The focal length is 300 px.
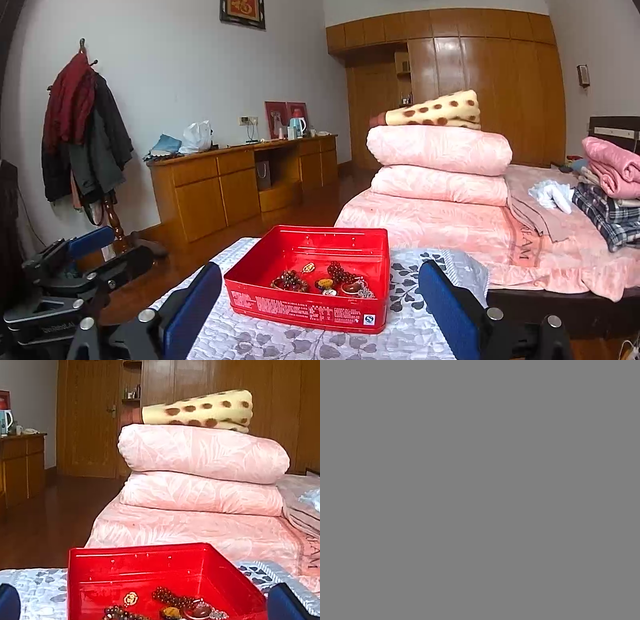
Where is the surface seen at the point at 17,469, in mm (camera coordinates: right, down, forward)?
(-1229, -189, 2414)

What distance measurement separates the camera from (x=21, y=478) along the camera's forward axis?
8.189ft

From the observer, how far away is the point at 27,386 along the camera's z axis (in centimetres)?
325.0

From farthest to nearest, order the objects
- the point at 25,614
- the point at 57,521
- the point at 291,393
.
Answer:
1. the point at 291,393
2. the point at 57,521
3. the point at 25,614

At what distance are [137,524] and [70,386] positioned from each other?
3675 millimetres

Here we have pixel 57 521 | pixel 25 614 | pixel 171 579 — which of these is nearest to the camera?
pixel 25 614

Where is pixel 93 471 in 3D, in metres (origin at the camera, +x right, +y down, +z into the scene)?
(-0.936, -0.262, 4.216)

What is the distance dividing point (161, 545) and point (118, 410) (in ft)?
12.329

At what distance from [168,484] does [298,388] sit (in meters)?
3.038

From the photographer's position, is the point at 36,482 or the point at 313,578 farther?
the point at 36,482

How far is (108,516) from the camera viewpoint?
1.040m

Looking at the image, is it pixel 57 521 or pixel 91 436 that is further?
pixel 91 436

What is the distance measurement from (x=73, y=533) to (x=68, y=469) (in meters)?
2.424

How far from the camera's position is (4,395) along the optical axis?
277.8cm

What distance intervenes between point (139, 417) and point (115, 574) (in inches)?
31.92

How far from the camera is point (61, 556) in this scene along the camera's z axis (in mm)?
1671

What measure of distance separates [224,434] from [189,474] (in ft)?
0.674

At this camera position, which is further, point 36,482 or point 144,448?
point 36,482

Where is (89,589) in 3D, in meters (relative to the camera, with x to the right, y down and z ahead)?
(-0.118, 0.168, 0.480)

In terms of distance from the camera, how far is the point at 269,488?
115.1 cm

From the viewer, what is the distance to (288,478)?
2126 mm

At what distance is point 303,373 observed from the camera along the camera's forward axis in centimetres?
328.0

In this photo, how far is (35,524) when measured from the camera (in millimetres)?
2121
